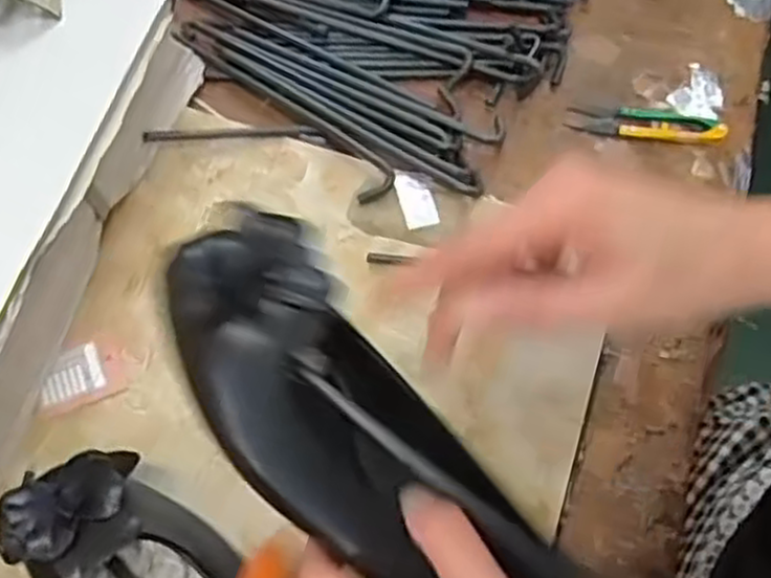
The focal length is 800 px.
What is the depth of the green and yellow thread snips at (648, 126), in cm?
54.3
